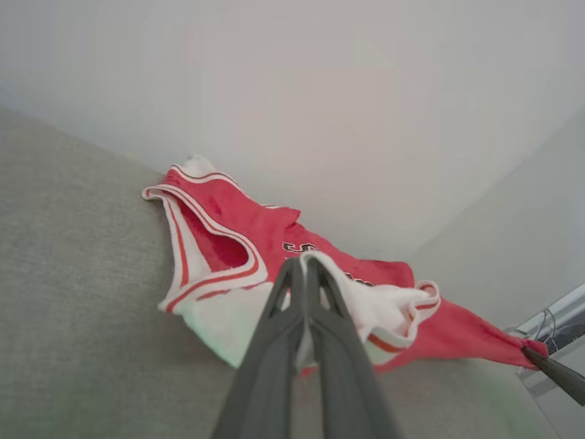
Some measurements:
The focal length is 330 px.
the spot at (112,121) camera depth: 0.430 meters
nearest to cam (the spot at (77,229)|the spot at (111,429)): the spot at (111,429)
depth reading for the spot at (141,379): 0.171 meters
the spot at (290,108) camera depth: 0.462 meters
